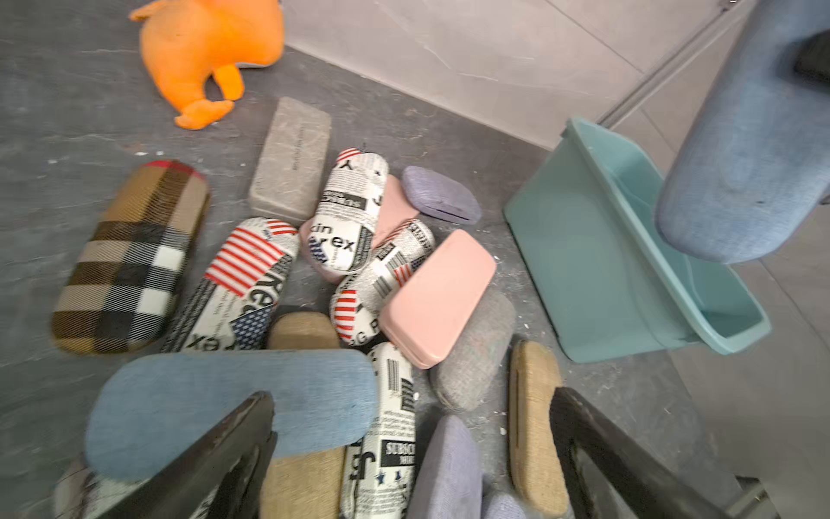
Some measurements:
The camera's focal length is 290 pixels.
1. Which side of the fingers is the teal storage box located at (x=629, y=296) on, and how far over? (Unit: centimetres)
Right 25.2 cm.
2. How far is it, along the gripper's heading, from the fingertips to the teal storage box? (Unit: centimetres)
21.6 cm.
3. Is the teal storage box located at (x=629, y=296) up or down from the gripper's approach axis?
Down.
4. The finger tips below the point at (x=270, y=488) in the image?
No.
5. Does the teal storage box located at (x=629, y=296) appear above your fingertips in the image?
Yes.
